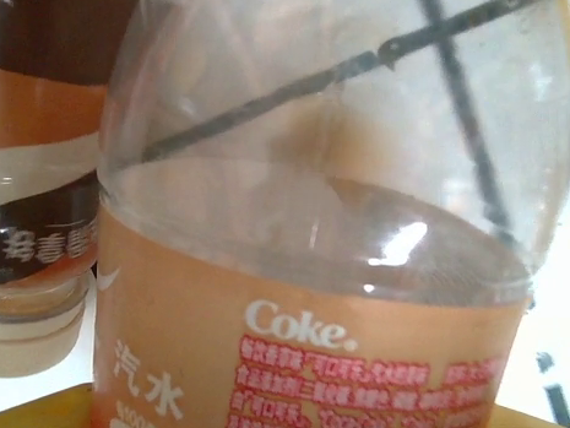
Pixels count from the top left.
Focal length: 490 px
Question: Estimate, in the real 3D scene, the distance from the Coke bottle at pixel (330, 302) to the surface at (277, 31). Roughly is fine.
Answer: Around 3 inches, point to point.

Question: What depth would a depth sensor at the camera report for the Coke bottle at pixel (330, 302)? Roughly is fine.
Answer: It's 2 inches away.

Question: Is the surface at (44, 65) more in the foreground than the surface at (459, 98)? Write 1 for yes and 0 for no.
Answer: 1

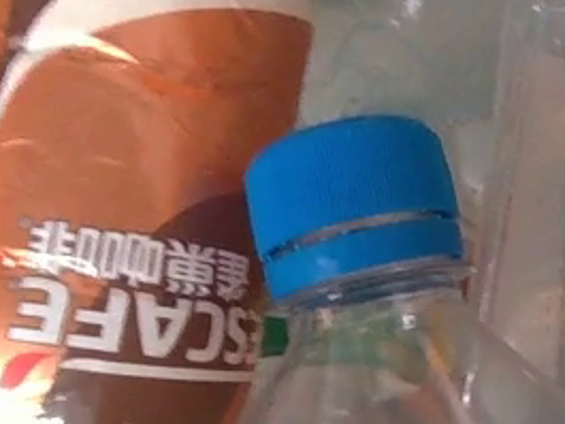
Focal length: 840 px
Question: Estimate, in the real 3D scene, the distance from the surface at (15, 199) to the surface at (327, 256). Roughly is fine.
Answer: Around 2 inches, point to point.

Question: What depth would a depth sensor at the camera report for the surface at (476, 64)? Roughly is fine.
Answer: It's 8 inches away.

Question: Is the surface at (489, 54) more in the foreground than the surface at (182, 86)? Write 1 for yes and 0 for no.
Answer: 0

